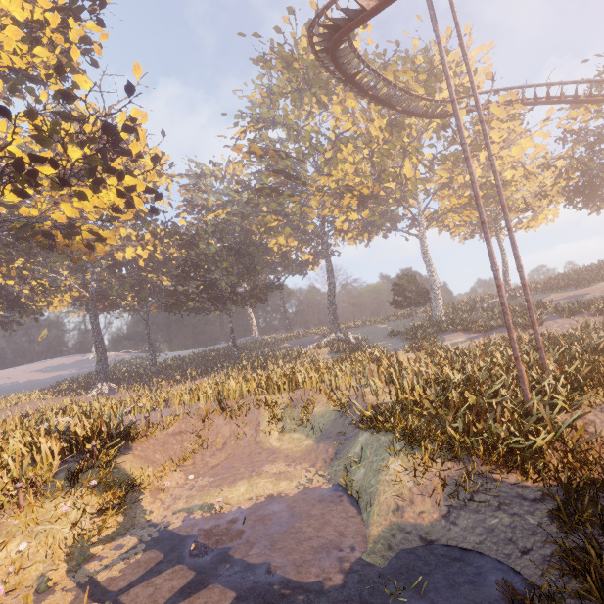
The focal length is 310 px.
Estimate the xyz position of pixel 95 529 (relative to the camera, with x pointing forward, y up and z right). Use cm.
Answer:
(806, -585, -533)

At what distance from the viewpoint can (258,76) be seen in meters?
39.3

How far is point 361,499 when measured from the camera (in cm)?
813

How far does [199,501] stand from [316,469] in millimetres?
3659

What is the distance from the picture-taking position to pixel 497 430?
799 cm

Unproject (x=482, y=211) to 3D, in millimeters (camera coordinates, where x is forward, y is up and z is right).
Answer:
(9326, 2669, 5321)

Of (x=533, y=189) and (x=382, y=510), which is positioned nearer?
(x=382, y=510)

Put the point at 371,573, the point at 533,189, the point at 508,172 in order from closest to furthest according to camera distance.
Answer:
the point at 371,573 < the point at 508,172 < the point at 533,189

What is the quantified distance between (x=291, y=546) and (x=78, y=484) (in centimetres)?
622

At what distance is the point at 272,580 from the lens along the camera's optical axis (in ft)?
19.5

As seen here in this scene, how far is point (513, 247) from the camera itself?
1057cm

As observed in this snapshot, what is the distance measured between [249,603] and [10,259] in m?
43.2

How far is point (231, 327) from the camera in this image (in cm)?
4037

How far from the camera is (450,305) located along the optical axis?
43859 mm

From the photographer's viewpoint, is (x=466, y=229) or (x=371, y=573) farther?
(x=466, y=229)

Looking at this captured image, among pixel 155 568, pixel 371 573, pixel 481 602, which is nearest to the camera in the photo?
pixel 481 602

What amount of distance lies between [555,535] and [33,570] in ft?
35.3

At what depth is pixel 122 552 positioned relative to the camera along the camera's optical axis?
24.6ft

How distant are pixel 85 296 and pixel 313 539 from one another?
44.3 m

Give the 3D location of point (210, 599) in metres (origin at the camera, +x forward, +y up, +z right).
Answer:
(5.69, -5.37, -1.65)

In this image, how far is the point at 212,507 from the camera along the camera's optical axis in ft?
29.4

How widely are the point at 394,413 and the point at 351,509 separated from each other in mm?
3227
